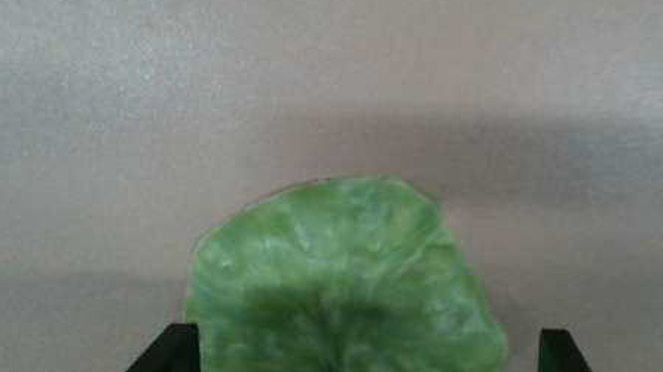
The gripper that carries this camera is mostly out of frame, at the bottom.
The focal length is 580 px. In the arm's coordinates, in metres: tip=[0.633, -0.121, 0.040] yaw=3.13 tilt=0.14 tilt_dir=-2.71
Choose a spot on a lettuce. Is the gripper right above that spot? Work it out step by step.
Lettuce: at (342, 325)
Going straight down, the gripper lands at: (363, 316)
Error right in the image ≈ -0.008 m
Error up in the image ≈ -0.003 m
Image right, in the arm's axes = (cos(yaw), sin(yaw)) = (cos(3.13), sin(3.13)) = (-1.000, 0.012)
Image up, in the arm's axes = (-sin(yaw), cos(yaw)) = (-0.012, -1.000)
Move = error right × image right + error up × image up = -0.008 × (-1.000, 0.012) + (-0.003) × (-0.012, -1.000) = (0.008, 0.003) m
Goal = tip + move = (0.633, -0.121) + (0.008, 0.003) = (0.641, -0.118) m
Distance to move = √(0.008² + 0.003²) = 0.009 m
Lined up (within 0.02 m)? 0.009 < 0.02, so yes
